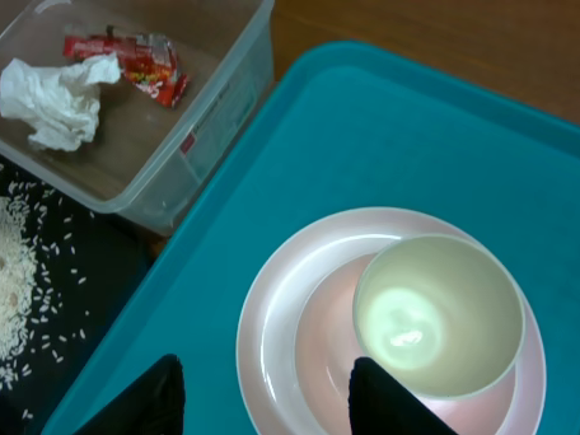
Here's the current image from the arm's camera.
Prompt: Tell me the sideways offset of the teal tray at pixel (374, 134) relative to the end effector. Give it in centimetres. Tell me briefly.
Response: It comes to 8.6 centimeters right.

Prompt: Determine if the end effector, advanced 60 centimeters along its pointing direction, would still be short of the red wrapper at pixel (145, 50).
Response: no

Prompt: Would you say the red wrapper at pixel (145, 50) is left or right of the gripper? Tell me briefly.
Response: Pretty sure it's left.

Prompt: In which direction and by how much should the end effector translate sideways to align with the plate at pixel (291, 398)? Give it in centimetres. Tell me briefly.
Response: That's 1.7 centimeters right.

Prompt: Need depth of the plate at pixel (291, 398) from the camera. Give it in centimetres. Tell me briefly.
Response: Its depth is about 27.1 centimeters.

Prompt: The teal tray at pixel (374, 134): how far in front of the fingers, along the direction the hand points? Give it in centimetres. Tell me briefly.
Response: About 25.9 centimeters along the axis.

